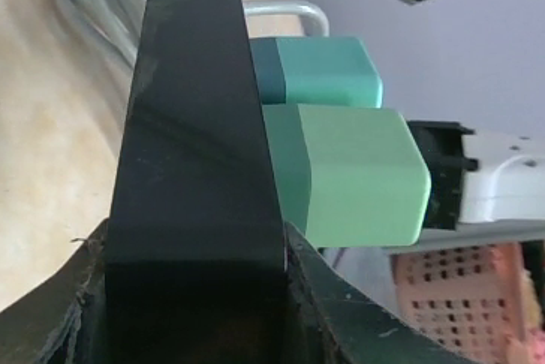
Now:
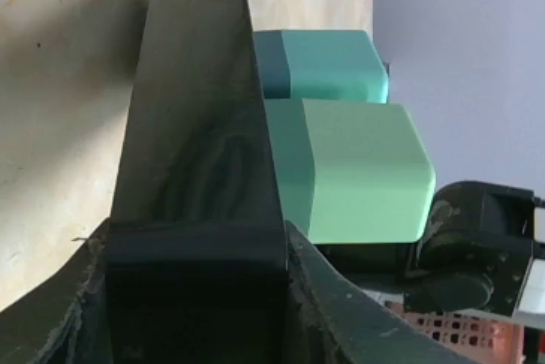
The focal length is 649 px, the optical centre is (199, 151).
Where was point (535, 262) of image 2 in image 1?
[467, 175]
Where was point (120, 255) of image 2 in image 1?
on the gripper
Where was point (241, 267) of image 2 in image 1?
moved
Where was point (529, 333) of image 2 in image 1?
[523, 249]
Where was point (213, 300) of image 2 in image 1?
moved
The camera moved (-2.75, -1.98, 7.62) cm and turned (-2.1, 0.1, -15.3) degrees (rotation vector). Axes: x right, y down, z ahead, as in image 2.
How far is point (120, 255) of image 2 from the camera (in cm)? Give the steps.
In image 1: it moves with the camera, so can't triangulate
Depth ≈ 11.0 cm
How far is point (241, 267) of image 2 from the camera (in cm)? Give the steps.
In image 1: it moved, so can't triangulate
Depth ≈ 10.9 cm
